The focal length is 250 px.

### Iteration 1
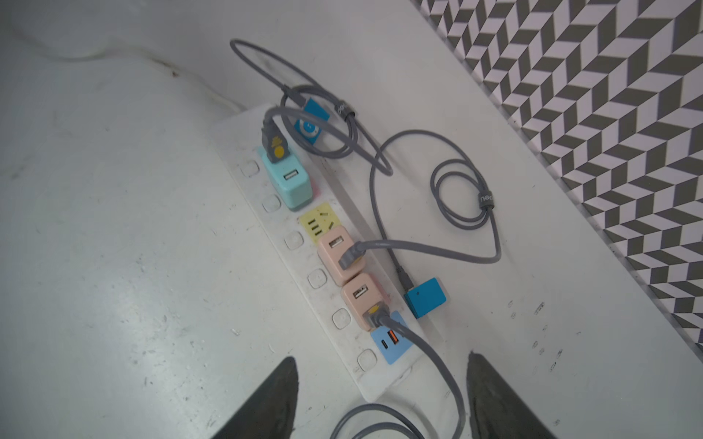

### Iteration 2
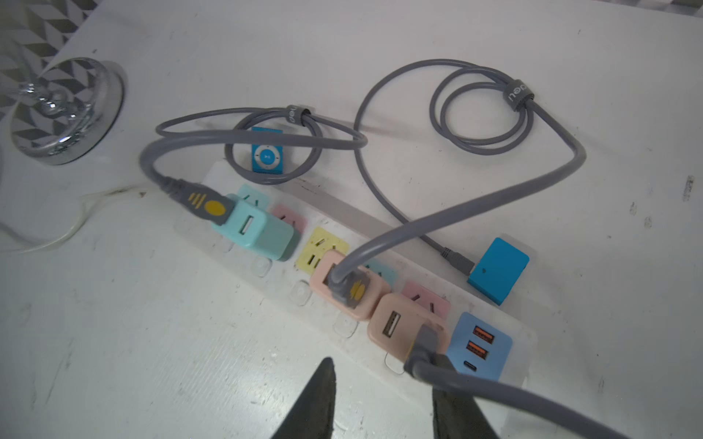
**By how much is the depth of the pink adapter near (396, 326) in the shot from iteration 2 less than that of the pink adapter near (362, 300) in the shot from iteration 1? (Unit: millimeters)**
99

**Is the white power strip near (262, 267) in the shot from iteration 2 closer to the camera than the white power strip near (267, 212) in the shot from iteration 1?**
Yes

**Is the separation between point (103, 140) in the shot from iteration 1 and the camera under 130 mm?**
No

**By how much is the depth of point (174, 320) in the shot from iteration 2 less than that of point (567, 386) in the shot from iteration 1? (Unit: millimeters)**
58

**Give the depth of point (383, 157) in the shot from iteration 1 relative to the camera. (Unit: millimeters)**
336

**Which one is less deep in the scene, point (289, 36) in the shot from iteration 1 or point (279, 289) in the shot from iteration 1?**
point (279, 289) in the shot from iteration 1

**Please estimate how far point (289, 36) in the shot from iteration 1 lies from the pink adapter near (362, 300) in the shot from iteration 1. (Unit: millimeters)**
382

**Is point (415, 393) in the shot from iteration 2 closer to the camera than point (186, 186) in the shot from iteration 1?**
Yes

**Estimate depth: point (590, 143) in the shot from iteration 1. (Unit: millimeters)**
328

